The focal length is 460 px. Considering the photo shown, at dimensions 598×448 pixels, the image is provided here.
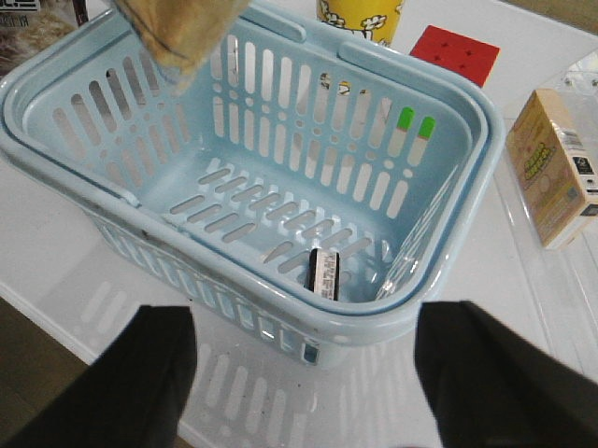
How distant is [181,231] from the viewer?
256mm

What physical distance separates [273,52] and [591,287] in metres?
0.385

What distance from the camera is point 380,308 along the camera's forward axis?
23.3 cm

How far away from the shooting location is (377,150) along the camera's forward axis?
0.412m

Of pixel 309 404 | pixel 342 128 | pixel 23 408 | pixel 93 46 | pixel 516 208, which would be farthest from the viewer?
pixel 23 408

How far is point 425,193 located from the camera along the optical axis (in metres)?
0.401

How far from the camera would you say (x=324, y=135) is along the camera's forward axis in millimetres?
432

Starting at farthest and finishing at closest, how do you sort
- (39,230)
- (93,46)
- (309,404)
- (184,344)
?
(39,230) → (309,404) → (93,46) → (184,344)

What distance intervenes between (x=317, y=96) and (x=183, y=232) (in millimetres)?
205

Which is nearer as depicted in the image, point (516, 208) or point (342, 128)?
point (342, 128)

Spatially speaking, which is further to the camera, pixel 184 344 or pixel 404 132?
pixel 404 132

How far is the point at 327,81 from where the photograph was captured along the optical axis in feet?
1.339

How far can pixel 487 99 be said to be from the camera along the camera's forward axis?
33.2cm

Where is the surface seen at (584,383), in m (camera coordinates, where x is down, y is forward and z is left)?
(0.028, 0.076, -0.047)

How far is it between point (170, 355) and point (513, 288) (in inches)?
17.27

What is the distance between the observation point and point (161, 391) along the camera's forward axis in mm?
83

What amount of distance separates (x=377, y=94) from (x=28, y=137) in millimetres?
251

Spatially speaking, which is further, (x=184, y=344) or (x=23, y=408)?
(x=23, y=408)

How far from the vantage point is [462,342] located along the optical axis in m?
0.095

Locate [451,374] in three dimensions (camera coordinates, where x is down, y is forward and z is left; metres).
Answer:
(0.031, 0.090, -0.030)

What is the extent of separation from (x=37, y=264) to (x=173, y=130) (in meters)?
0.183

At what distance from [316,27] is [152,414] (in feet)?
1.146

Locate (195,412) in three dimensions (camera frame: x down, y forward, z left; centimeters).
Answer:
(16.1, 37.4, 8.1)
